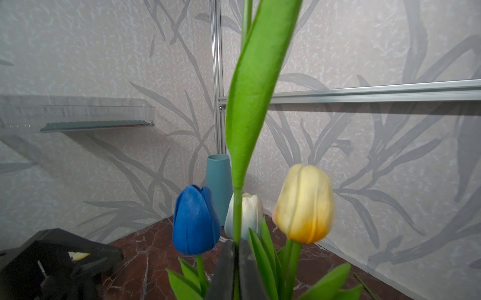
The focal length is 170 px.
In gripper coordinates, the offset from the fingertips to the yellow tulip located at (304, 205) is 3.9 centimeters right, 1.9 centimeters up and 1.0 centimeters forward.
